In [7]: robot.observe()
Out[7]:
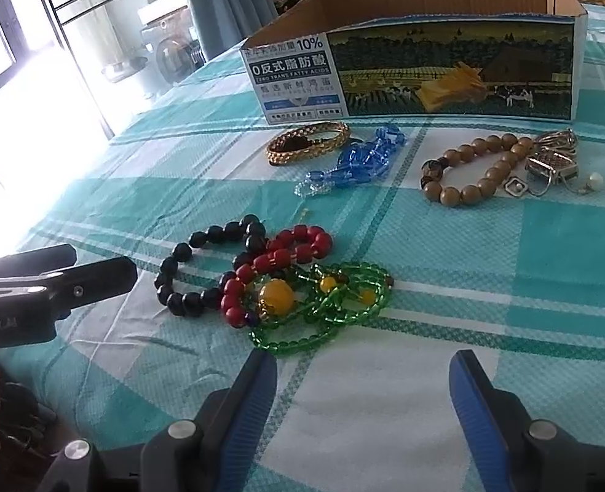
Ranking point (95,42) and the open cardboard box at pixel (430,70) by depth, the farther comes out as point (95,42).
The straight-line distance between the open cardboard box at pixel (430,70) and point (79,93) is 1729 millimetres.
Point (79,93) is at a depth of 1416 millimetres.
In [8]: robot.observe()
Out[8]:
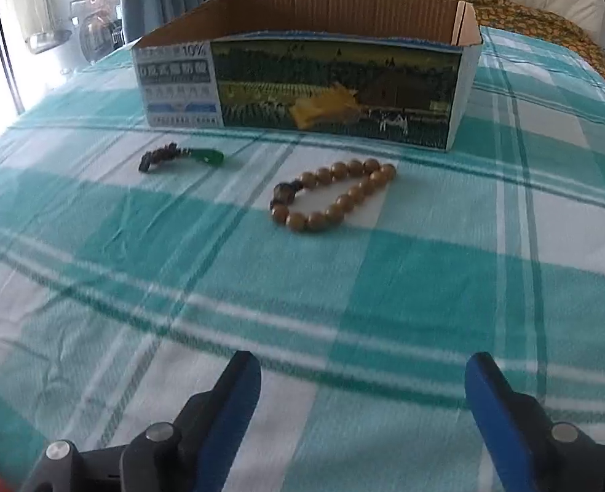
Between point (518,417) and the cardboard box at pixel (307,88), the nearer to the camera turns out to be point (518,417).
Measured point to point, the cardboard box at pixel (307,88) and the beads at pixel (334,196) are 90 millimetres apart.
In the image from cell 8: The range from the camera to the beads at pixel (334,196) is 231 millimetres.
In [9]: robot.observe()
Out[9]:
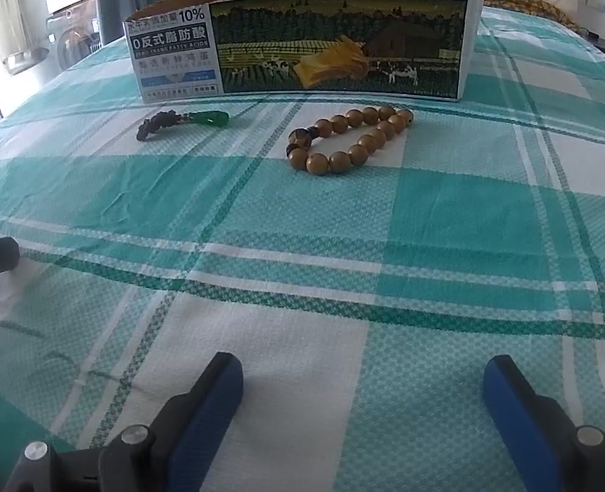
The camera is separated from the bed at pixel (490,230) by 153 millimetres.
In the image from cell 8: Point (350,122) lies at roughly 270 millimetres from the camera.
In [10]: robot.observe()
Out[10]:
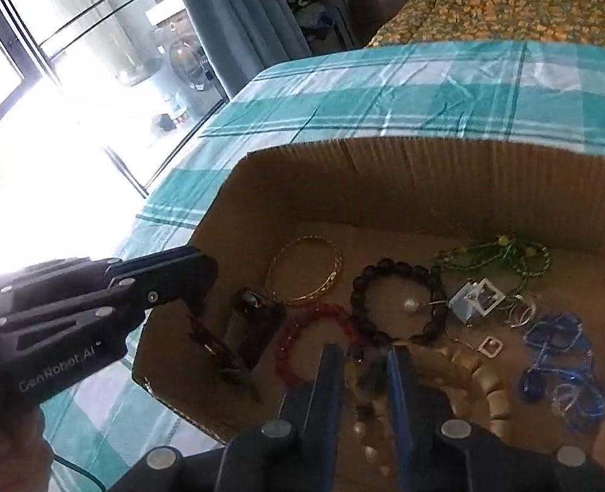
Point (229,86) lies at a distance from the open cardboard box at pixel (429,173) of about 1702 millimetres.
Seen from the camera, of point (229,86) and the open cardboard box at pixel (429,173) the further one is point (229,86).
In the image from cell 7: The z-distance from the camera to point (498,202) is 188 millimetres.
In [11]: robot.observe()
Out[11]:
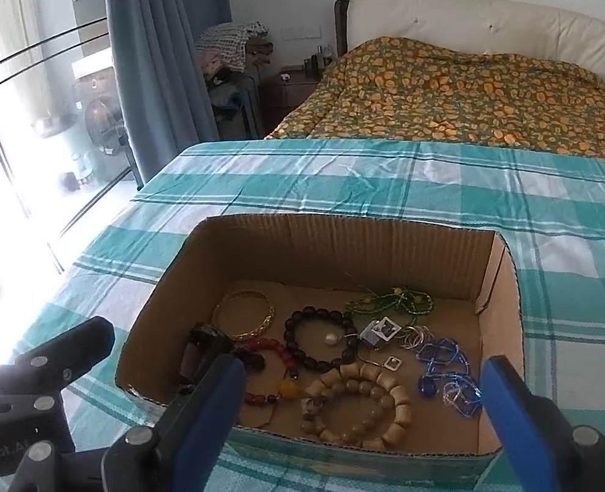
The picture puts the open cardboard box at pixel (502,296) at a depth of 272 millimetres.
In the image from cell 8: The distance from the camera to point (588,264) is 178 millimetres.
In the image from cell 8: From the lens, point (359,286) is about 182 millimetres away.
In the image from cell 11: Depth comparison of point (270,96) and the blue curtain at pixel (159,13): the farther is point (270,96).
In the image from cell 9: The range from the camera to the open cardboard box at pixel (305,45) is 241 millimetres.
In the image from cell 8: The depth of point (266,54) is 245 millimetres.
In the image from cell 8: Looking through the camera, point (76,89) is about 449 millimetres away.
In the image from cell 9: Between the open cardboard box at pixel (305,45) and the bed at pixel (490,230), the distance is 182 millimetres.
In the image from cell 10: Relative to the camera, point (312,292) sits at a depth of 292 millimetres.
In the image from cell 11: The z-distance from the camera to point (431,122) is 1413 millimetres.
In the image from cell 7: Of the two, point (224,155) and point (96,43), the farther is point (96,43).
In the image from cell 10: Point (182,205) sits 478 millimetres from the camera.
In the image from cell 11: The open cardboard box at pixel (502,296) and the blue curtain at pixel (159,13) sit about 1865 millimetres from each other.
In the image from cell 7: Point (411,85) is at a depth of 258 millimetres.
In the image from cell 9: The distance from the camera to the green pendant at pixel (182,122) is 255 millimetres.
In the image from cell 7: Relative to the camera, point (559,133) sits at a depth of 195 millimetres.
